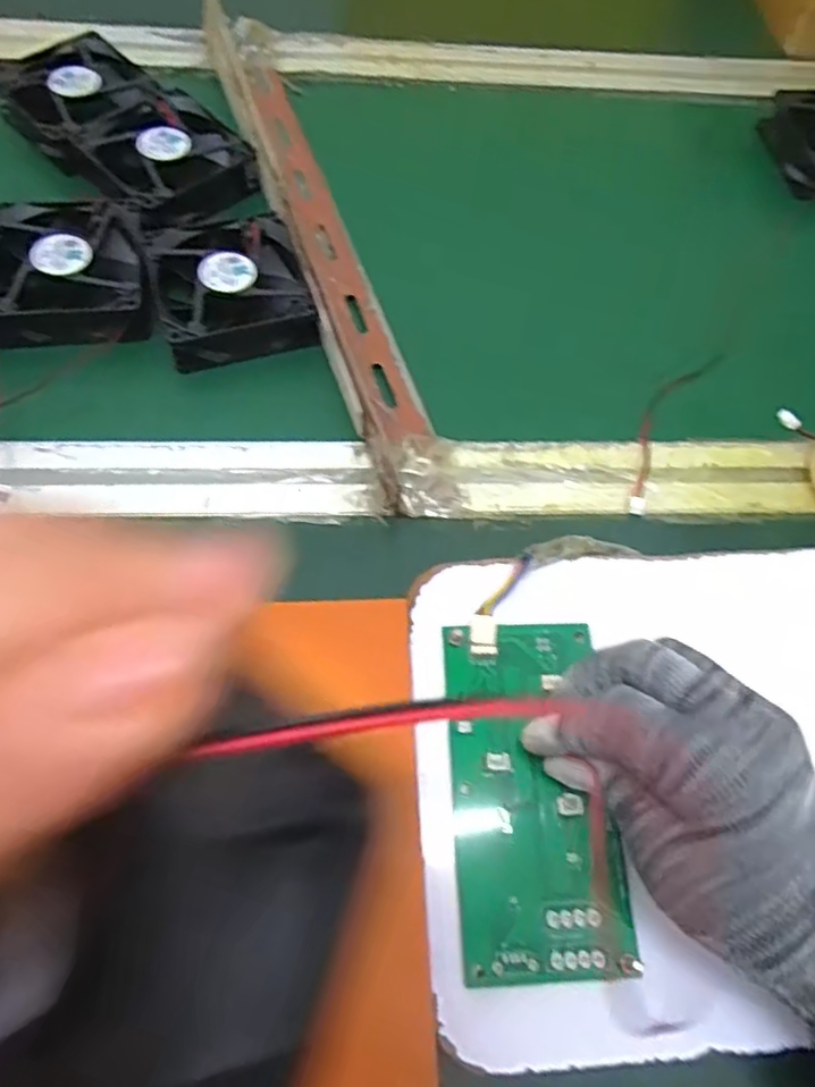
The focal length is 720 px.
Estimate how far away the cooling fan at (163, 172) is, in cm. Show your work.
Edge pixels: (101, 192), (238, 135)
True size ≈ 9.0 cm
Size in the image = √((238 − 101)² + (192 − 135)²) = 148 px
Depth = focal length × true size / size in the image = 720 × 9.0 / 148 = 43.8 cm
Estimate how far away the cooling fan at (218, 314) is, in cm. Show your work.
Edge pixels: (155, 306), (303, 273)
True size ≈ 8.4 cm
Size in the image = √((303 − 155)² + (306 − 273)²) = 152 px
Depth = focal length × true size / size in the image = 720 × 8.4 / 152 = 39.8 cm
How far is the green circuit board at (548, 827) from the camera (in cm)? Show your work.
Edge pixels: (522, 624), (552, 984)
True size ≈ 14.3 cm
Size in the image = √((552 − 522)² + (984 − 624)²) = 361 px
Depth = focal length × true size / size in the image = 720 × 14.3 / 361 = 28.5 cm
